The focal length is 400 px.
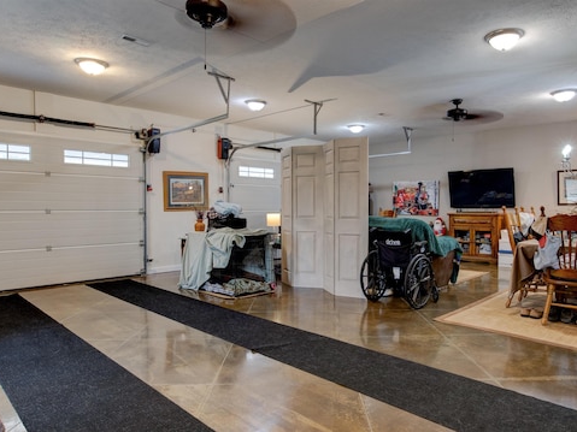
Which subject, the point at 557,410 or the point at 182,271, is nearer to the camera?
the point at 557,410

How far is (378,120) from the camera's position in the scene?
25.6 ft

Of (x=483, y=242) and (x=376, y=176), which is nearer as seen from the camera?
(x=483, y=242)

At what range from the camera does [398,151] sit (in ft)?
33.5

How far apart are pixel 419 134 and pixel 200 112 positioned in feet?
16.5

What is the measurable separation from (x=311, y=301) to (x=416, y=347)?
72.8 inches

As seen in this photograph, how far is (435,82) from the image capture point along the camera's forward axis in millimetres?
5287

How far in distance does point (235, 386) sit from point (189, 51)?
137 inches

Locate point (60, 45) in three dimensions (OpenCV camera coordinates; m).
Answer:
(-2.39, -1.80, 4.31)

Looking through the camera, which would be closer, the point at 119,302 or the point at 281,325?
the point at 281,325

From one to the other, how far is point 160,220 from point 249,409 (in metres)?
5.51

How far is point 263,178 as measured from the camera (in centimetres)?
895

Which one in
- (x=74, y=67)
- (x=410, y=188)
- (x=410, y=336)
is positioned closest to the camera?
(x=410, y=336)

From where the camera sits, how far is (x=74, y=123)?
6.40m

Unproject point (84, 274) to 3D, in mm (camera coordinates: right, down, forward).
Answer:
(-3259, 949, 6555)

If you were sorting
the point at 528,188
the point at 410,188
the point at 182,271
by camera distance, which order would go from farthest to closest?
the point at 410,188, the point at 528,188, the point at 182,271

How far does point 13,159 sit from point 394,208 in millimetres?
7980

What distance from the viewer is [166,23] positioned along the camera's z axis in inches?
146

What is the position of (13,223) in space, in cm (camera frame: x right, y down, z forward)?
(-394, 10, 593)

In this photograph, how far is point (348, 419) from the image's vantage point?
7.33ft

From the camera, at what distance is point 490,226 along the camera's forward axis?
8.05 metres

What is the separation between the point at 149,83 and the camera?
560 cm

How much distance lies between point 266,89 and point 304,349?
153 inches
